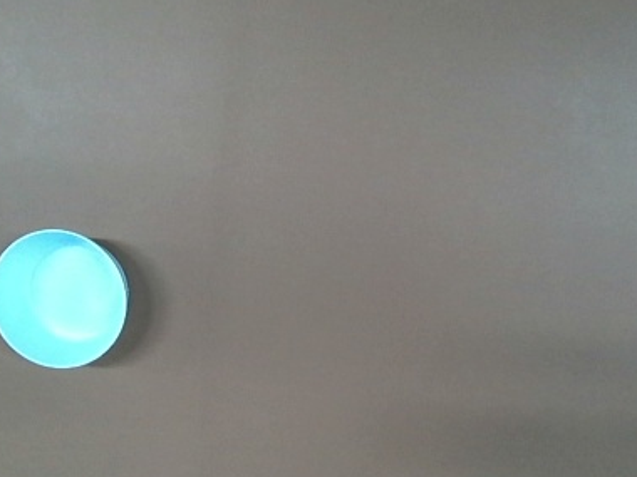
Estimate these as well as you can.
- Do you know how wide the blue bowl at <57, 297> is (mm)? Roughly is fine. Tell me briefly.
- Probably around 120 mm.
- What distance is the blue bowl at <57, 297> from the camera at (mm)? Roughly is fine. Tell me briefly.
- About 580 mm from the camera.
